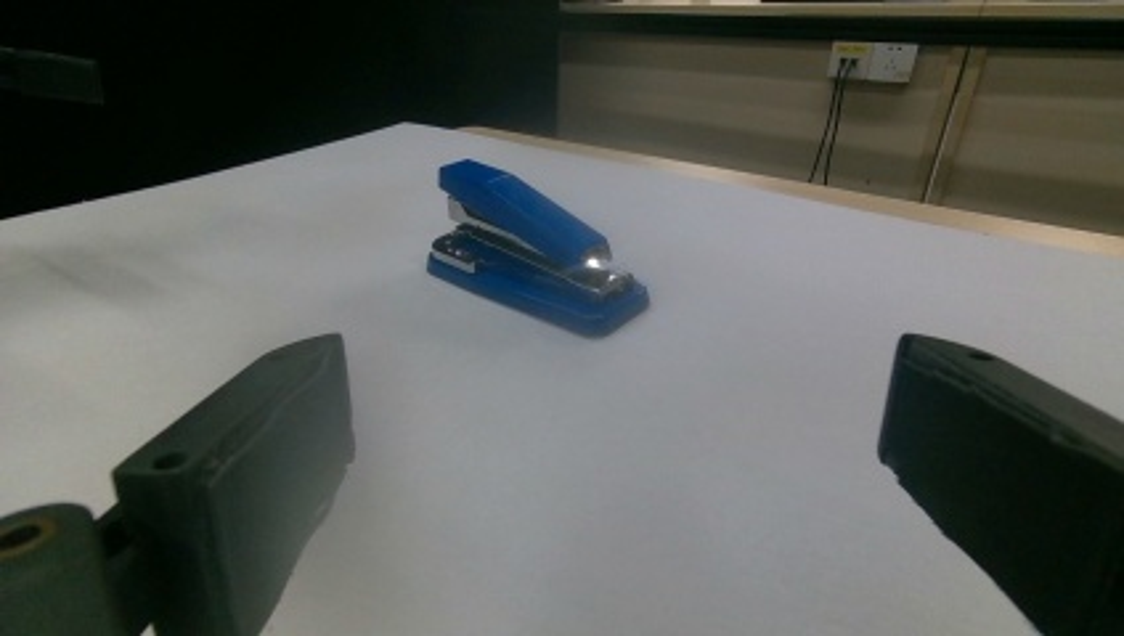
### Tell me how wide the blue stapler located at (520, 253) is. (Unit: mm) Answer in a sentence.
To grasp the blue stapler located at (520, 253), the gripper must open about 57 mm.

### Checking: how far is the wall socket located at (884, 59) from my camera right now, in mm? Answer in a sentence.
The distance from the camera to the wall socket located at (884, 59) is 1244 mm.

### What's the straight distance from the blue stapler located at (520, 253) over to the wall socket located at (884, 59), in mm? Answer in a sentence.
Measured in 3D, the distance from the blue stapler located at (520, 253) to the wall socket located at (884, 59) is 1295 mm.

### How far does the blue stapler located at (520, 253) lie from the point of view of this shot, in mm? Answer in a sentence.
The blue stapler located at (520, 253) is at a depth of 308 mm.

